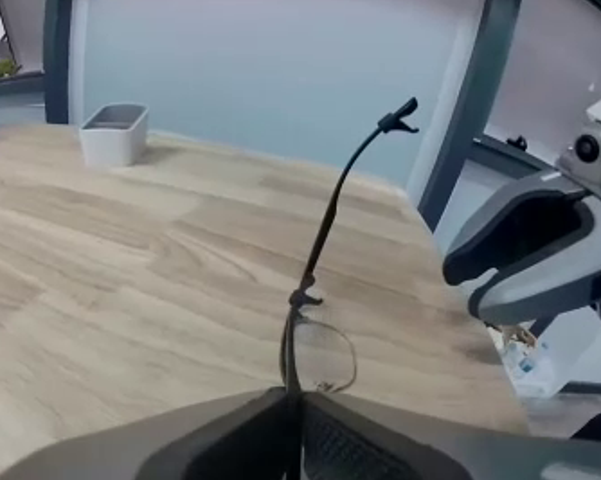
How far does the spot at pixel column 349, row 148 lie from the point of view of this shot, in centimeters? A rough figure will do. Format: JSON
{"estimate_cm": 101}
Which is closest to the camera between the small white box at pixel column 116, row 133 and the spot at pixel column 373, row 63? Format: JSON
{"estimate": "small white box at pixel column 116, row 133"}
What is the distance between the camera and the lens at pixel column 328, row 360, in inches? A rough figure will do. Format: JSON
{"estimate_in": 6}
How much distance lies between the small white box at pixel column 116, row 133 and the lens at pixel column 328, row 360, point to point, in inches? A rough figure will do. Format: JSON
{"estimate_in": 18}
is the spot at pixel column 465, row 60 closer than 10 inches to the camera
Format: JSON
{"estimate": false}
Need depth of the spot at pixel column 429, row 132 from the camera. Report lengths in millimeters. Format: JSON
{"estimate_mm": 928}
